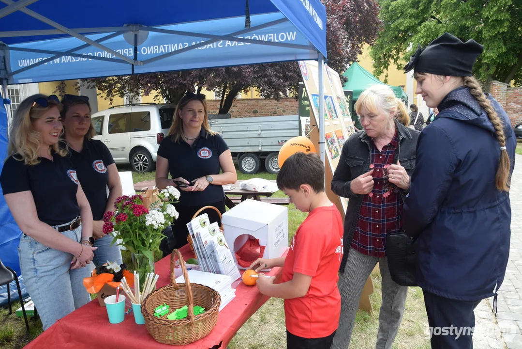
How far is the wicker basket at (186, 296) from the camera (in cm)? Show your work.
Opposite edges: (175, 249), (184, 344)
Physical size ≈ 35.1 cm
Apparent size = √((184 - 175)² + (344 - 249)²) = 95 px
Focal length ≈ 360 px
Depth = focal length × physical size / apparent size = 360 × 35.1 / 95 = 133.0 cm
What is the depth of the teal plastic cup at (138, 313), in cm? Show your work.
Opposite edges: (135, 303), (140, 324)
Physical size ≈ 8.6 cm
Apparent size = √((140 - 135)² + (324 - 303)²) = 22 px
Depth = focal length × physical size / apparent size = 360 × 8.6 / 22 = 140.7 cm
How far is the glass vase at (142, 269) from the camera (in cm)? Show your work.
Opposite edges: (139, 253), (141, 291)
Physical size ≈ 16.4 cm
Apparent size = √((141 - 139)² + (291 - 253)²) = 38 px
Depth = focal length × physical size / apparent size = 360 × 16.4 / 38 = 155.4 cm
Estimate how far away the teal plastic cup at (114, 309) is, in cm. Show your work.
Opposite edges: (114, 294), (114, 323)
Physical size ≈ 11.9 cm
Apparent size = 323 - 294 = 29 px
Depth = focal length × physical size / apparent size = 360 × 11.9 / 29 = 147.7 cm
